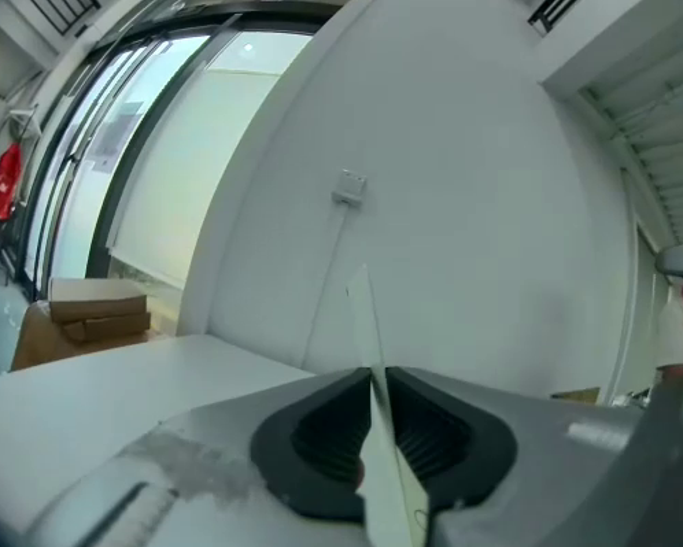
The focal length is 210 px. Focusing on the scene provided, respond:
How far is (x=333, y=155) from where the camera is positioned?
0.571 meters

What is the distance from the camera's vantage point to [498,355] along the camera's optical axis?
0.565 m

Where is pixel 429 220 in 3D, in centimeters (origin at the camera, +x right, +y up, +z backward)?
(26.4, 16.2, -57.1)

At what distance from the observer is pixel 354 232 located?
0.569 m

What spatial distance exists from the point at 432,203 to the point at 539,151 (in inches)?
26.07

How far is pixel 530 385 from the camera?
22.43 inches

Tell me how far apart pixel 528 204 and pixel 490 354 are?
1.916 feet

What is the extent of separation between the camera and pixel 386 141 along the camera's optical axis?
571mm

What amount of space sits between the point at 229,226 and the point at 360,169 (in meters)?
0.409

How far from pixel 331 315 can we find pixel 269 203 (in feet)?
1.183

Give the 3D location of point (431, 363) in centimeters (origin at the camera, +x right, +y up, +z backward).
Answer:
(26.3, -27.7, -55.8)

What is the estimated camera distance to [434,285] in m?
0.567

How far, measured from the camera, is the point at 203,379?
1.153ft

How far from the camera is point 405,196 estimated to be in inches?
22.48

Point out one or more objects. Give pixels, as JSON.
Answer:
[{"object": "thin sheet", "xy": [387, 481]}]
